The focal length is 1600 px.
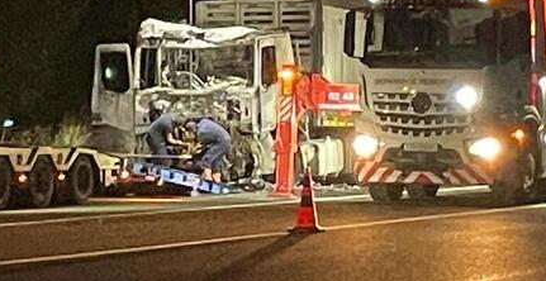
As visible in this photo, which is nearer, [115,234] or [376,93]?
[115,234]

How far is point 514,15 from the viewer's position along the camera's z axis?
24.2m

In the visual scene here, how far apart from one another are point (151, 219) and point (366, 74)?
5.24 m

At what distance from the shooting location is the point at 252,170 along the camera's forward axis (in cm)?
2710

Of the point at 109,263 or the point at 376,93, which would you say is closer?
the point at 109,263

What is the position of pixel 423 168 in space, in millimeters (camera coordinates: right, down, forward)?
(2267, 428, 24106)

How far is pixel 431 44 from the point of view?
24177 mm

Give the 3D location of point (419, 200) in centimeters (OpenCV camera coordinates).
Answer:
(231, 95, 2519)

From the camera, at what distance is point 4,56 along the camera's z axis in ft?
94.0

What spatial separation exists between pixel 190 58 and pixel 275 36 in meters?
1.64

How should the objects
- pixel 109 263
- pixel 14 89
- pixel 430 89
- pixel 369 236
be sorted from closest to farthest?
pixel 109 263, pixel 369 236, pixel 430 89, pixel 14 89

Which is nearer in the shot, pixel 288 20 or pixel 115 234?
pixel 115 234

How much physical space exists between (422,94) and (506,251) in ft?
24.4

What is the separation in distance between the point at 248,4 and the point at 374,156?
6017 millimetres

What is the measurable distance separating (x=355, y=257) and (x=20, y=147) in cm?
864

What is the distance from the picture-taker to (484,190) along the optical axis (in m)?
28.2

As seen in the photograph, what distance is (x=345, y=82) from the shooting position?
28829mm

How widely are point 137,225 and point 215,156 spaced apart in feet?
22.4

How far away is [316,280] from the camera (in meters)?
14.3

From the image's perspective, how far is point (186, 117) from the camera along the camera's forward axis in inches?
1065

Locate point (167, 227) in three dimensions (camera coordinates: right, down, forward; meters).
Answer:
(-1.28, 1.06, 19.44)

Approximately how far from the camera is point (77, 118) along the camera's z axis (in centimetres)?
2991

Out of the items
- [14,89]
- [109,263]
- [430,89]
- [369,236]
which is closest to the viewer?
[109,263]
